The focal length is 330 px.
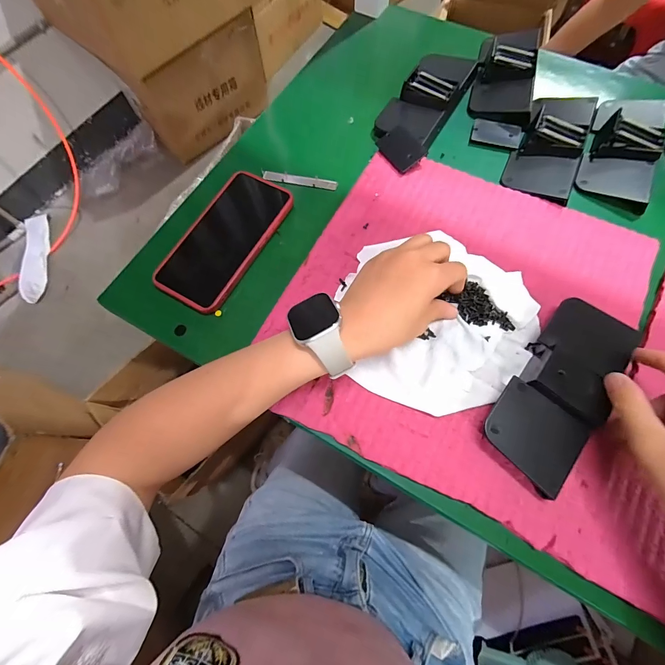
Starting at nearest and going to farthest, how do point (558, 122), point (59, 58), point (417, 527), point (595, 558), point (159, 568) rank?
point (595, 558), point (558, 122), point (417, 527), point (159, 568), point (59, 58)

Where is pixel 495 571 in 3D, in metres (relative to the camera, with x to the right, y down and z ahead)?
(0.385, 0.563, 0.782)

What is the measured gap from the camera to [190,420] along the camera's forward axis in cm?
27.2

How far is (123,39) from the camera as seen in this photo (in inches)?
36.51

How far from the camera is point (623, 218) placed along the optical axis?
360 millimetres

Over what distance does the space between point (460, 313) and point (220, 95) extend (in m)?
1.485

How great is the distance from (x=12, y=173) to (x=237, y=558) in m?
1.584

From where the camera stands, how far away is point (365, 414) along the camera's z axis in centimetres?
29.4

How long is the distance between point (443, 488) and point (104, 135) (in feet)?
5.936

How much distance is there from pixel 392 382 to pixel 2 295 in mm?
1558

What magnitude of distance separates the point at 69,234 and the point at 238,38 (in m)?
0.989

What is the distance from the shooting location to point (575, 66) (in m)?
0.451

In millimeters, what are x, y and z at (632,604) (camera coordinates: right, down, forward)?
(217, 197, 240)

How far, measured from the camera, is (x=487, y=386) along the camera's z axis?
29.3 centimetres

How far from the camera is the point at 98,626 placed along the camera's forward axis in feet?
0.550

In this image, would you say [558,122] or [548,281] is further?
[558,122]

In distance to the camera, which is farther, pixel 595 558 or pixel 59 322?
pixel 59 322

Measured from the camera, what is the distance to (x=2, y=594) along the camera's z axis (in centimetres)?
16.6

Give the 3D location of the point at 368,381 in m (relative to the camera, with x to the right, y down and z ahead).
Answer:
(0.032, 0.044, 0.300)

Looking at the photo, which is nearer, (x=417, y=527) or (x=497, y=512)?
(x=497, y=512)

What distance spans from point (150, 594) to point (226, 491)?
0.880 metres

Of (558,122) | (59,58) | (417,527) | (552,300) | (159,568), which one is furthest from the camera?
(59,58)

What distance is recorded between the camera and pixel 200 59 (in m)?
1.176
